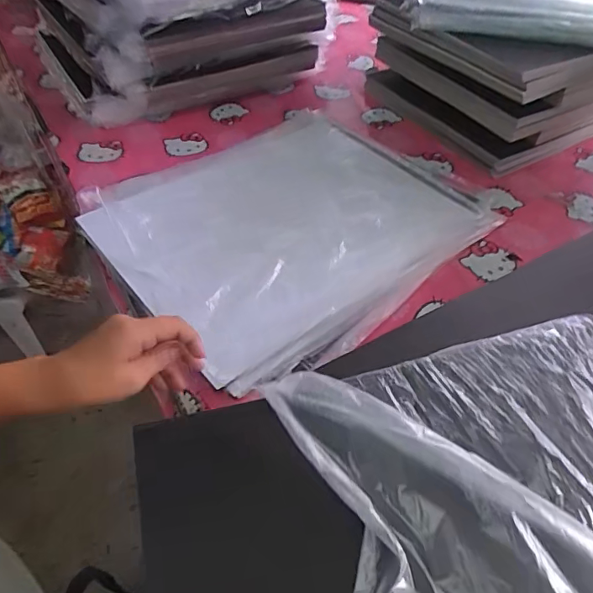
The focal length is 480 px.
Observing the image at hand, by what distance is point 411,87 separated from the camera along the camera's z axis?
96.6cm

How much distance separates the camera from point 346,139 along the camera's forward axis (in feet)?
2.96

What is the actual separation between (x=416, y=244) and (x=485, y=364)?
0.30 meters

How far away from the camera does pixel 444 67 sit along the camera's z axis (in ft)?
2.89

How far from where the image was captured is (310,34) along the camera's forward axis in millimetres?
1002

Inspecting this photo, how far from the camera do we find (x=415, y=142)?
934 mm

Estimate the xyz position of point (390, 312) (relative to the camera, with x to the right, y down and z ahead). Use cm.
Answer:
(12.4, 2.1, 63.8)

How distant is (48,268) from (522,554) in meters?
1.34

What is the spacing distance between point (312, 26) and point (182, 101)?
0.31 meters

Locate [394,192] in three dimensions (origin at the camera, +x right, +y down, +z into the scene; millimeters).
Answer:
(164, -174, 804)

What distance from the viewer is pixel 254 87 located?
1018 mm

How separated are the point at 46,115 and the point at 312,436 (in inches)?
37.56

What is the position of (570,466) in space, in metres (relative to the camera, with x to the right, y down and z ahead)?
(0.225, 0.140, 0.395)

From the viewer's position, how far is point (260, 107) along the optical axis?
1020 millimetres

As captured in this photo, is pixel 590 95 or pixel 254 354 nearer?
pixel 254 354

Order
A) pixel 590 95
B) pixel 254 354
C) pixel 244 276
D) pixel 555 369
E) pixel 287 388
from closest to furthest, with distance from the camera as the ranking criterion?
pixel 287 388 → pixel 555 369 → pixel 254 354 → pixel 244 276 → pixel 590 95

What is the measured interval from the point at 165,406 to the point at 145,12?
2.265 ft

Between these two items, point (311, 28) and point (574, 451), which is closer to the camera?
point (574, 451)

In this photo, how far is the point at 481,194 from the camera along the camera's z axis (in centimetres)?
82.6

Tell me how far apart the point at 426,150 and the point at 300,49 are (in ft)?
1.13

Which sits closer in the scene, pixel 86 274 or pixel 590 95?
pixel 590 95

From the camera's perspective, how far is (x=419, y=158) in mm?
903

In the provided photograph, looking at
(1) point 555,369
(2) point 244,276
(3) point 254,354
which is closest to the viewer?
(1) point 555,369
